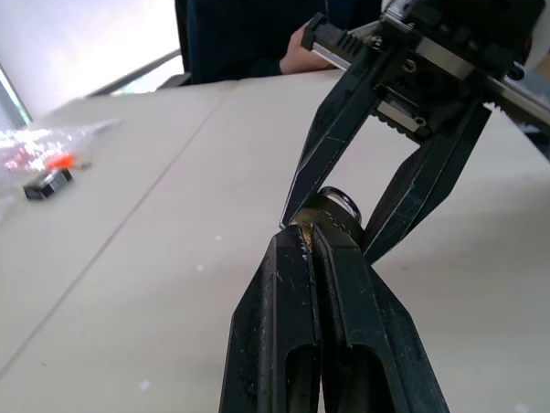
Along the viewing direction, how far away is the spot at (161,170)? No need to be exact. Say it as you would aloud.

four hundred sixteen millimetres

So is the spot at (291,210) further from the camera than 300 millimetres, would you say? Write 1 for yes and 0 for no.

0

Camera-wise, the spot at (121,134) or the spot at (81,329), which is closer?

the spot at (81,329)

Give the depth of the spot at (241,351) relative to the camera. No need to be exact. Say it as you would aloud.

sixty millimetres

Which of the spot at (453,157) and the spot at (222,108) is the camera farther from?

the spot at (222,108)

